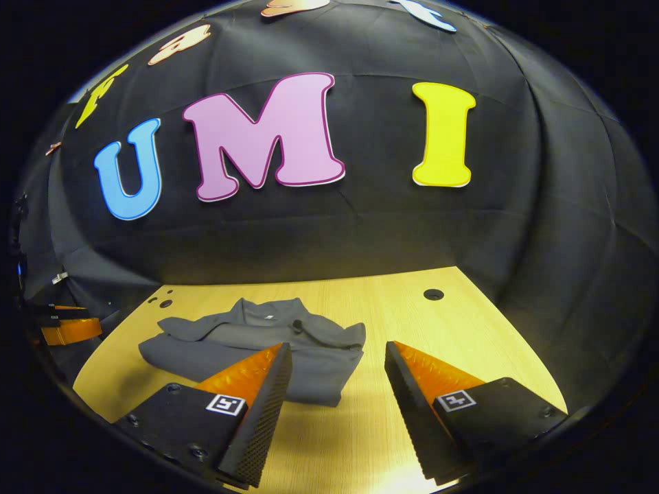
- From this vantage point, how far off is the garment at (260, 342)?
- 40.5 cm.
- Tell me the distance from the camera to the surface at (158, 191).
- 43.5 cm.
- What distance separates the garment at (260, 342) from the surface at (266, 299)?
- 17.6 cm.
